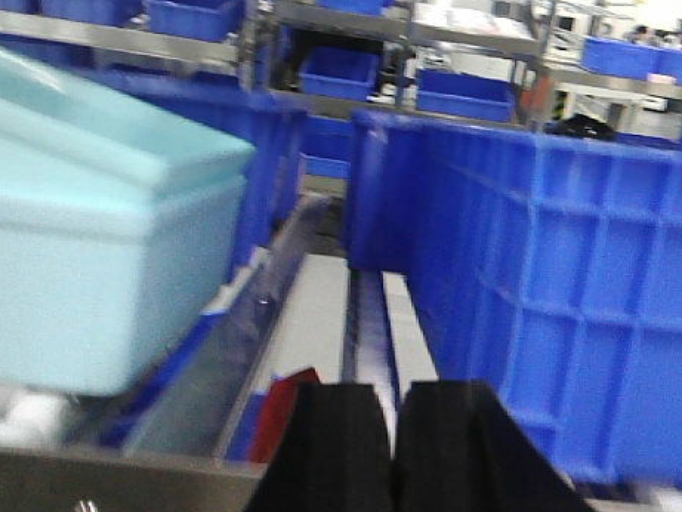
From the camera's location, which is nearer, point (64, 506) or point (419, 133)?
point (64, 506)

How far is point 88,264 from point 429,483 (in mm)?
302

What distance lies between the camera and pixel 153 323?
41.0cm

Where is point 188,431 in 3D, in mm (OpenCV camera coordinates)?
(-72, 83, 355)

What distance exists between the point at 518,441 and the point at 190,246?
374mm

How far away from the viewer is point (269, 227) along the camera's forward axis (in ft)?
2.679

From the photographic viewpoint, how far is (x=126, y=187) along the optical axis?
13.85 inches

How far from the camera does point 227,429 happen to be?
0.384 m

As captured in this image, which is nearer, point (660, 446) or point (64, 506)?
point (64, 506)

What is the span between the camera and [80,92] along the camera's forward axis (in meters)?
0.595

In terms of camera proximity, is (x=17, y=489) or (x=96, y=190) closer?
(x=17, y=489)

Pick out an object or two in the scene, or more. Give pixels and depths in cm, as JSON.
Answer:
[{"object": "blue bin", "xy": [625, 302], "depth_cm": 32.8}]

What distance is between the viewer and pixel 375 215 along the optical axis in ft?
2.517

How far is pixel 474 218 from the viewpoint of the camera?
0.433 metres

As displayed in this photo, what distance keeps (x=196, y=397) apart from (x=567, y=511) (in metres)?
0.324

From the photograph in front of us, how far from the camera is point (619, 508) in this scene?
305 mm

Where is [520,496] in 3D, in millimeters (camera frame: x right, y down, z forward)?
(20, 27, 82)

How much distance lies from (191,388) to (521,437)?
1.029 feet
